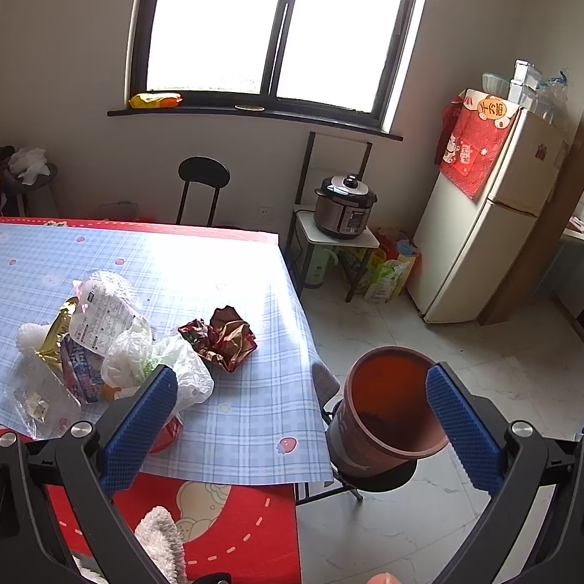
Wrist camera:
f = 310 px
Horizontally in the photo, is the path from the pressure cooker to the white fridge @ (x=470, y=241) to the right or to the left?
right

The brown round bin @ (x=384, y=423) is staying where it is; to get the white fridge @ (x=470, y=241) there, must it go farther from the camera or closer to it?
closer

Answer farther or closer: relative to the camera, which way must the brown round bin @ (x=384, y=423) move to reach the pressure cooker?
farther

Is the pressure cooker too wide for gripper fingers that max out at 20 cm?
yes

